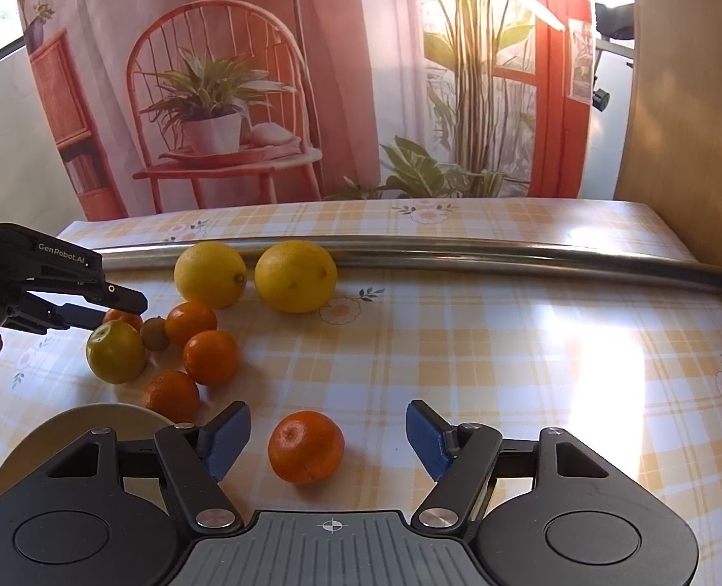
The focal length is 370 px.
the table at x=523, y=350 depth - 240mm
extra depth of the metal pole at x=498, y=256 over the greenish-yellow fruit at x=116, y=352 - 69mm
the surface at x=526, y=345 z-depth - 243mm
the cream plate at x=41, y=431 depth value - 175mm
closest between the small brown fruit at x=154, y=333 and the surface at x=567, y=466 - The surface at x=567, y=466
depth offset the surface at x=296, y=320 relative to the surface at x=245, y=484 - 99mm
